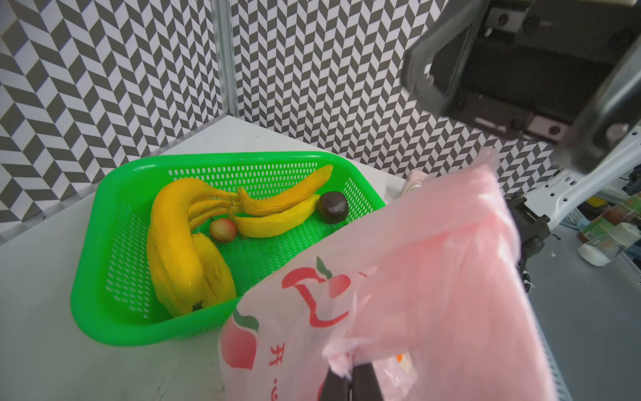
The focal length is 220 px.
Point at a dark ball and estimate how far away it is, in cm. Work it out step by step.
Location: (333, 207)
Opposite edges: (318, 214), (347, 201)
Apparent size = √((347 - 318)² + (214 - 201)²) = 32 px
Physical size ≈ 6.0 cm
Distance = focal length · physical size / apparent size = 220 · 6.0 / 32 = 41.2 cm
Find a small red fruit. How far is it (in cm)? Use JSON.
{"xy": [223, 230], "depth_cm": 34.5}
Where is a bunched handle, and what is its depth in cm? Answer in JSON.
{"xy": [342, 360], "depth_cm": 7.7}
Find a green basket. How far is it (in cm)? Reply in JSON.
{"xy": [103, 277], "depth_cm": 21.3}
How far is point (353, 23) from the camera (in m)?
0.518
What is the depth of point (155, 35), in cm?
42.8
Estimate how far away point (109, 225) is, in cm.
24.5
